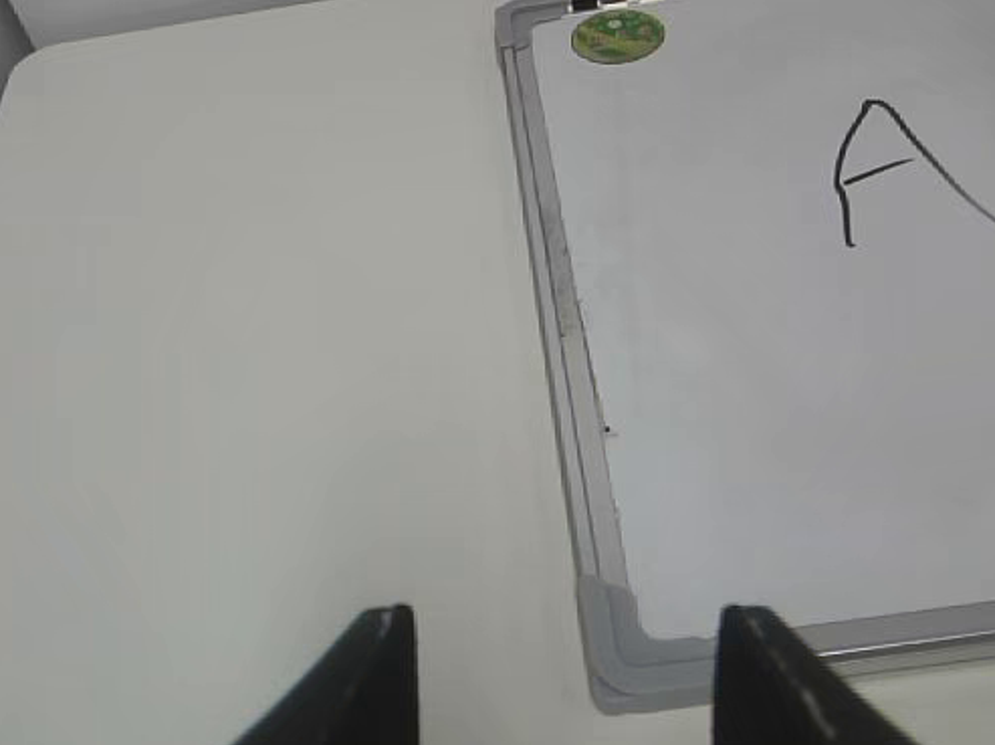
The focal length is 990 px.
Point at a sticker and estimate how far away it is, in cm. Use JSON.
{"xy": [616, 35], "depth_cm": 59.1}
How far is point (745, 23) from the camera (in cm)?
58.4
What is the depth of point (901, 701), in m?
0.340
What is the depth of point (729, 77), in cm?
55.4
